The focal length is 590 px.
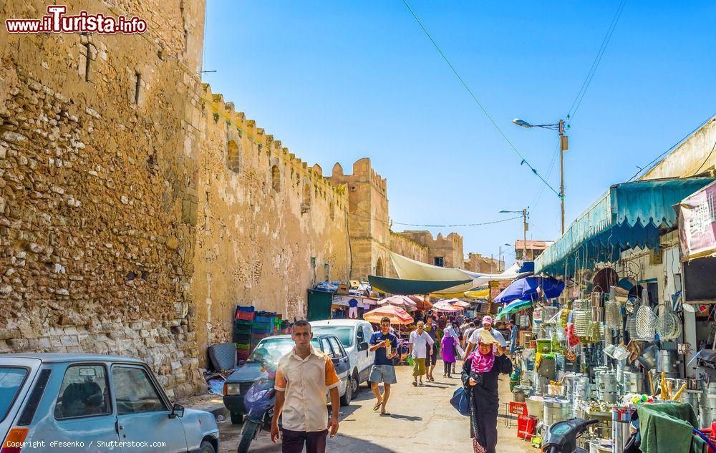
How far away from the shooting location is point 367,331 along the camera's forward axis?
13.0m

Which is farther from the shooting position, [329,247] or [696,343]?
[329,247]

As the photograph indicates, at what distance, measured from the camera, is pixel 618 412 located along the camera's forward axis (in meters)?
4.75

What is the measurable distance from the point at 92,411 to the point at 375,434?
15.7ft

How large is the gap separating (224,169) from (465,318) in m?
16.3

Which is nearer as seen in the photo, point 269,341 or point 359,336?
point 269,341

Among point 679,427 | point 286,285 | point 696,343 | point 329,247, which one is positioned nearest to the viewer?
point 679,427

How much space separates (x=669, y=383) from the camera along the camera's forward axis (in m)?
5.53

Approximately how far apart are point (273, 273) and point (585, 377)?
1304cm

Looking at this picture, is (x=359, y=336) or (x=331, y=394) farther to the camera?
(x=359, y=336)

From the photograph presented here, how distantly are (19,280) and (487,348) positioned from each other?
573 cm

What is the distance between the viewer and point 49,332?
308 inches

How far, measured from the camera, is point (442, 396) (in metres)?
11.9

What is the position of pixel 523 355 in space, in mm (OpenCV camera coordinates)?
(3078, 2393, 10984)

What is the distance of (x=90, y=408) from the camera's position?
3867 mm

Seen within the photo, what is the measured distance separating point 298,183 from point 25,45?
14.5 meters

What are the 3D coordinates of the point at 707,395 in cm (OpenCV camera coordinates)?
(291, 141, 493)

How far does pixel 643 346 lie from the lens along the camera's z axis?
708cm

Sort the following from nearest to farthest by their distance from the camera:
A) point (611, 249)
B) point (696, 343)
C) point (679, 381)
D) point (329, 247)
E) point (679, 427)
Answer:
1. point (679, 427)
2. point (679, 381)
3. point (696, 343)
4. point (611, 249)
5. point (329, 247)

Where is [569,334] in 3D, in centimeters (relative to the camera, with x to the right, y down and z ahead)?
(292, 149, 816)

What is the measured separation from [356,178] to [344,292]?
26.7 ft

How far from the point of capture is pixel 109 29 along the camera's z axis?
9.20 metres

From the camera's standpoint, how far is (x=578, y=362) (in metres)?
8.83
